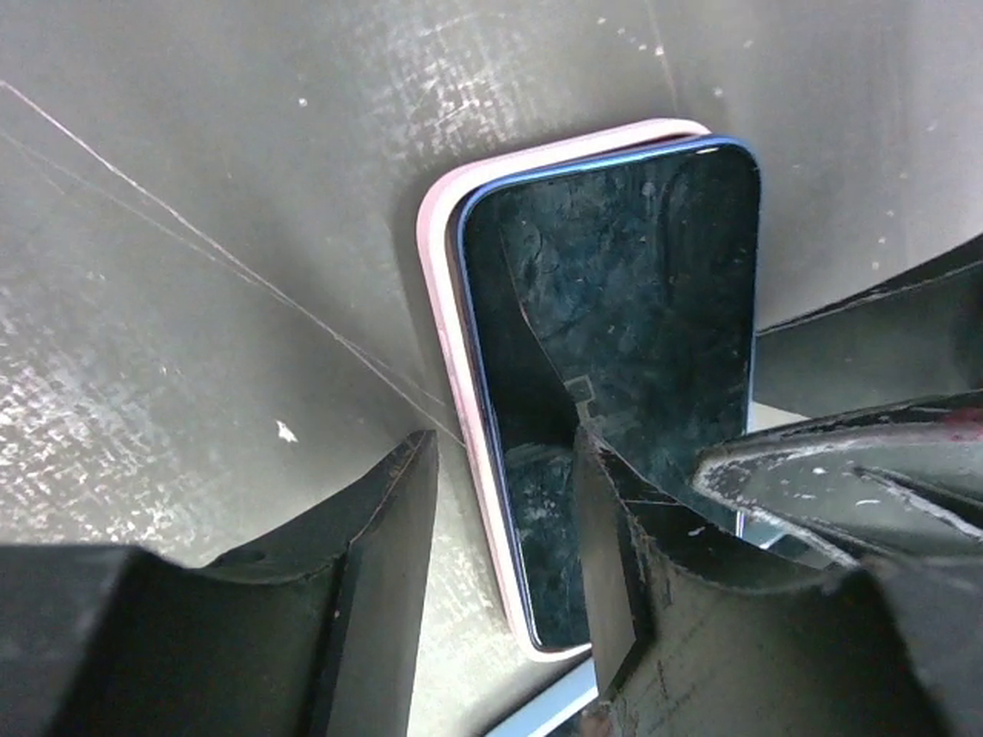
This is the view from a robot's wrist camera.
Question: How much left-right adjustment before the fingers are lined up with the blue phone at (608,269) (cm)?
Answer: Roughly 2.4 centimetres to the right.

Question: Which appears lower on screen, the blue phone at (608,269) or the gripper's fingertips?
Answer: The gripper's fingertips are lower in the camera image.

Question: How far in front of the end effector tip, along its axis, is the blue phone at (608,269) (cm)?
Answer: 2.4 centimetres more.

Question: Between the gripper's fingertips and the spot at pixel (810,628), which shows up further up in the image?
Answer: In the image, the gripper's fingertips appear further up.

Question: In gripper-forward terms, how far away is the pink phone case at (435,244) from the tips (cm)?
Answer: Close to 1.8 centimetres.

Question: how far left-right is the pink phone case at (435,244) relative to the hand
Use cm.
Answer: It comes to 1.4 centimetres to the left.

